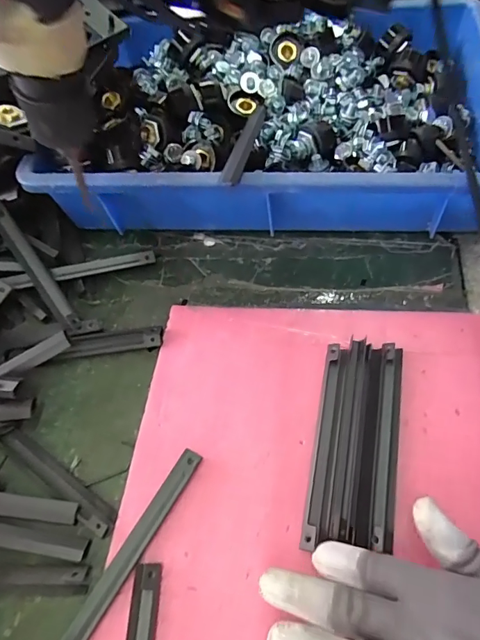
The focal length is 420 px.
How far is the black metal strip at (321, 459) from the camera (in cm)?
30.9
